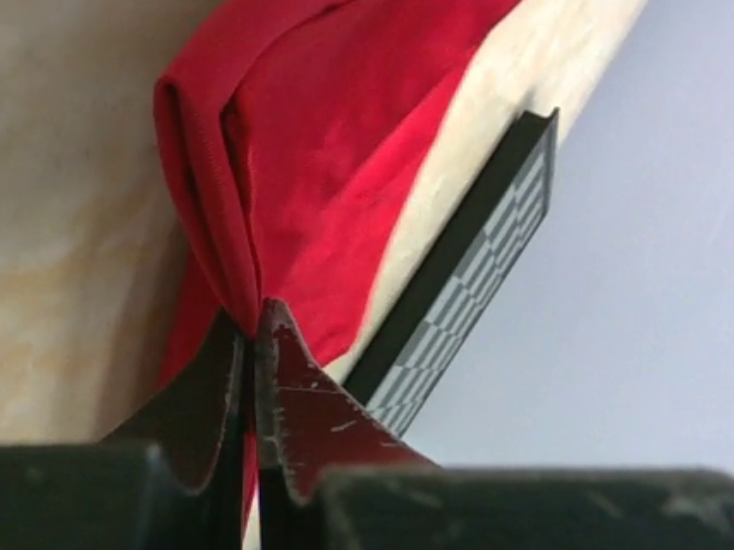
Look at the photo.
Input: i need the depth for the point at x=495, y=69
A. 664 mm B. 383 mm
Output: B
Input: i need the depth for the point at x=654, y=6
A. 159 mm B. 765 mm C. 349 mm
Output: B
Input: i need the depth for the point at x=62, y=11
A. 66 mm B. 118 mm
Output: B
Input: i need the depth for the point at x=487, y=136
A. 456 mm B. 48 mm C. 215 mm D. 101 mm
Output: A
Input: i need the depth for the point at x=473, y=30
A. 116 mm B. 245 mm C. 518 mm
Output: B
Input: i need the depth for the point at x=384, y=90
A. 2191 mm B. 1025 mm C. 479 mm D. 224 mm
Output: D
